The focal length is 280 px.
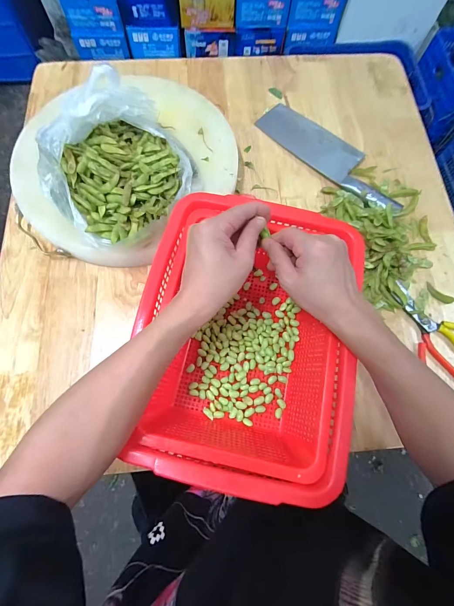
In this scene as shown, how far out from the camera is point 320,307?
12.24 inches

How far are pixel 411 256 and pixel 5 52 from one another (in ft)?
6.843

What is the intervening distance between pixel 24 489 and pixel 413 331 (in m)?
0.511

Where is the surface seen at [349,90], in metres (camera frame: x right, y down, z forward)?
(0.258, -0.450, 0.601)

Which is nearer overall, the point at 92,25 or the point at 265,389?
the point at 265,389

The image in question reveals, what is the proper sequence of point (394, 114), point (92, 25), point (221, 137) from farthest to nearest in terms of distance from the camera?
point (92, 25), point (394, 114), point (221, 137)

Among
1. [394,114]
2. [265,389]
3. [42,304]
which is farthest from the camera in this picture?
[394,114]

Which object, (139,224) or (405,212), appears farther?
(405,212)

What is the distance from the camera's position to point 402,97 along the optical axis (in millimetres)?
599

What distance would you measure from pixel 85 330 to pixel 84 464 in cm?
22.9

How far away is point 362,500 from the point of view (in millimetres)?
1011

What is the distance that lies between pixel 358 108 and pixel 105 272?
59.9 centimetres

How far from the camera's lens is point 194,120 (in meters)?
0.508

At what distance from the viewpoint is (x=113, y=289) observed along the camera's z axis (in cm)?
45.1

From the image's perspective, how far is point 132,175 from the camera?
1.394ft

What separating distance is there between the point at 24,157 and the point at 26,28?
1.602 m

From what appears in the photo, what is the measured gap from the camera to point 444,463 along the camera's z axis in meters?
0.286

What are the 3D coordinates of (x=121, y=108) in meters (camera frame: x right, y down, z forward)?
(-0.156, -0.289, 0.423)

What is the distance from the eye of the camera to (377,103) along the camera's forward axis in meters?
0.593

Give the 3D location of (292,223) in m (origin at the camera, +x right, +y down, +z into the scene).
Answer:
(0.093, -0.113, 0.403)

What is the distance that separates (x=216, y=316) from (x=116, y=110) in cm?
33.9

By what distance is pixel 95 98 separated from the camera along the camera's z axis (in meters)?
0.409

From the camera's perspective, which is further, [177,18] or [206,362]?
[177,18]
